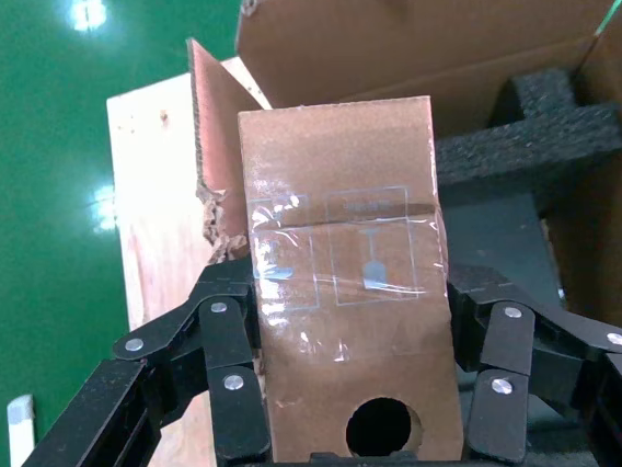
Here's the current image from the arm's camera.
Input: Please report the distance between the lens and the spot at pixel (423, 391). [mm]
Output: 134 mm
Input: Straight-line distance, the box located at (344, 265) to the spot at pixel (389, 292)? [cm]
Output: 1.5 cm
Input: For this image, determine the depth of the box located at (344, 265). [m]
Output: 0.135 m
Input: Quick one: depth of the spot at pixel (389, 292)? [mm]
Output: 134 mm
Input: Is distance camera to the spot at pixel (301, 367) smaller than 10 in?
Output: yes
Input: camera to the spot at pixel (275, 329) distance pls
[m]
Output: 0.134 m
